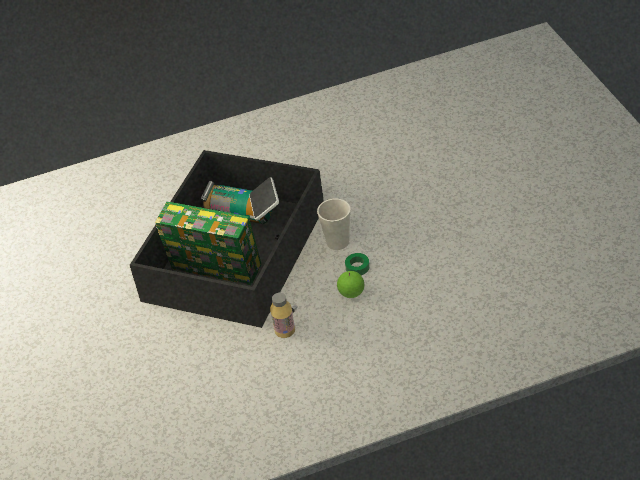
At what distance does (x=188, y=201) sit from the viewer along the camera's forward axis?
2.891 metres

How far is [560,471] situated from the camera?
3280 millimetres

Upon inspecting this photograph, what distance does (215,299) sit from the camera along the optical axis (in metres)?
2.657

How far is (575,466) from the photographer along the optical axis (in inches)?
129.40

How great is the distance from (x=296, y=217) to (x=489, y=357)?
545 millimetres

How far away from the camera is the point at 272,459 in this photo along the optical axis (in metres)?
2.416

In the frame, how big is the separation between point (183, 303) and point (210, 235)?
0.559ft

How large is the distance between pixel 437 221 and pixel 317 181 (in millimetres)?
296

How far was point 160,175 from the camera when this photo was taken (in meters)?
3.074

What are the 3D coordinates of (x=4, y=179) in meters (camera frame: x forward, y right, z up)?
(4.405, -1.140, 0.219)

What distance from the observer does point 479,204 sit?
2.879m

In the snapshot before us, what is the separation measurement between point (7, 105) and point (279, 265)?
2382mm

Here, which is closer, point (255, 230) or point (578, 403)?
point (255, 230)

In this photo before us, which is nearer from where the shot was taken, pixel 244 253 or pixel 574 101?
pixel 244 253

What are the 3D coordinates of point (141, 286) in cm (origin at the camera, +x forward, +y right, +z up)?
(272.1, -39.8, -10.4)

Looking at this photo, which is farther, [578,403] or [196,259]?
[578,403]

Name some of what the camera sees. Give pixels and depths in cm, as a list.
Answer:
- bottle (282, 316): 259.3 cm
- phone (264, 198): 278.8 cm

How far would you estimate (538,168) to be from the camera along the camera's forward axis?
2948mm
